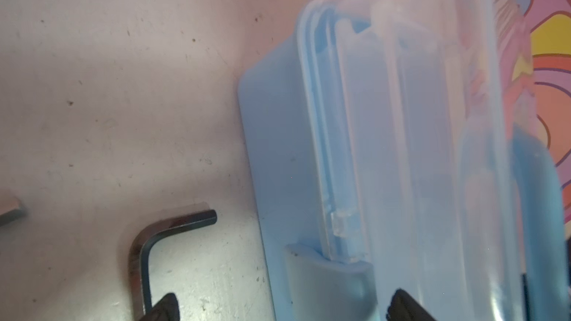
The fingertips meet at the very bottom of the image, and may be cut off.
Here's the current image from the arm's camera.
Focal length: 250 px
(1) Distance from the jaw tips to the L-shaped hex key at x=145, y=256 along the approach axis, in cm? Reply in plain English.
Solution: Measured along the approach axis, the fingertips are short of the L-shaped hex key at x=145, y=256 by 3.0 cm.
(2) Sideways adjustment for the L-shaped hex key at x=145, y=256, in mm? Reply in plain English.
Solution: Lining my fingers up with the L-shaped hex key at x=145, y=256 takes a sideways move of 67 mm to the left.
